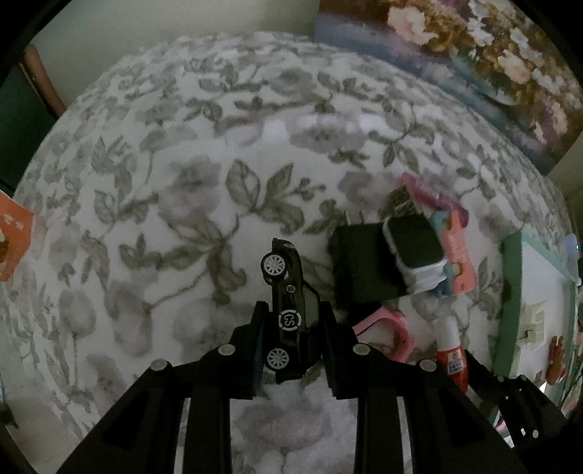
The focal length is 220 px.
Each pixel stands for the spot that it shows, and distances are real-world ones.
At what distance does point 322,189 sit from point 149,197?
14.9 cm

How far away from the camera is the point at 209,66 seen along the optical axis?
22.9 cm

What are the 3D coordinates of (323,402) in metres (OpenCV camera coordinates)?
(0.023, 0.106, 0.129)

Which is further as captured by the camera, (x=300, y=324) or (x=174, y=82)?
(x=174, y=82)

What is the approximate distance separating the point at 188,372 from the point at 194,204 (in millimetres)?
131

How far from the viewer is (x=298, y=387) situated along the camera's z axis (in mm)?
132

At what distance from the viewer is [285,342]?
0.097 meters

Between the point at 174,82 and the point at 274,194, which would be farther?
the point at 174,82

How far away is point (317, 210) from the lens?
16.8cm

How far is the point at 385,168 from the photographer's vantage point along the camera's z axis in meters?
0.184

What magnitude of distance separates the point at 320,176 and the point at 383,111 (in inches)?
5.29

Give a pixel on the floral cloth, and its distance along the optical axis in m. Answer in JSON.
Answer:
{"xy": [164, 203], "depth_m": 0.164}

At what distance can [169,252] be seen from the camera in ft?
0.502

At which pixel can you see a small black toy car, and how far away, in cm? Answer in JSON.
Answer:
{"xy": [288, 309], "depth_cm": 10.0}

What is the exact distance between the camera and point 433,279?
0.373ft

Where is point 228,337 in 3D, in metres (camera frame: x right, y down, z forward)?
(-0.042, 0.059, 0.140)

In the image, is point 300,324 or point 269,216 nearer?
point 300,324

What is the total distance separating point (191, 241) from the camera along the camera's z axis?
15.6 cm

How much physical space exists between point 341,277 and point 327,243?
3.3 centimetres
